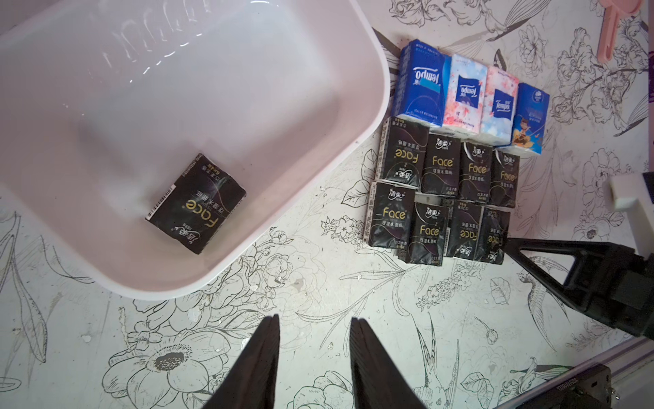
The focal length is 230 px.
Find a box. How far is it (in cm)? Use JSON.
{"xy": [421, 90], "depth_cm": 23.1}
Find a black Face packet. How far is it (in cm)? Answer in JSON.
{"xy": [403, 145], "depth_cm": 23.5}
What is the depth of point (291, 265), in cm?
23.2
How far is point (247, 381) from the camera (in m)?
0.06
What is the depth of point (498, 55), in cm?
29.6
